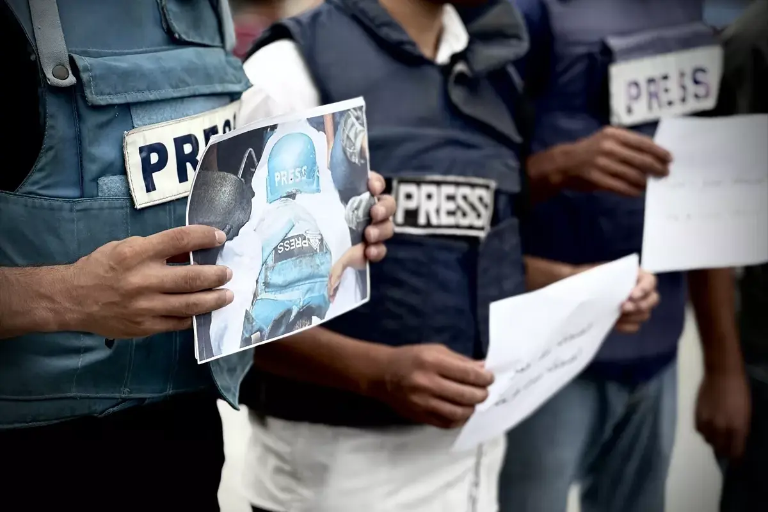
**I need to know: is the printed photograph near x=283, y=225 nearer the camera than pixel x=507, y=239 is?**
Yes

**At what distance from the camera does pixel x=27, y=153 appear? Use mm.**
1063 mm

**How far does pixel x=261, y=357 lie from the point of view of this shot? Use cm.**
143.6 cm

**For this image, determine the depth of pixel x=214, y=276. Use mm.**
1074 mm

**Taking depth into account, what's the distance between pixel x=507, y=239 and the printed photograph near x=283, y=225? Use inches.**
18.6 in

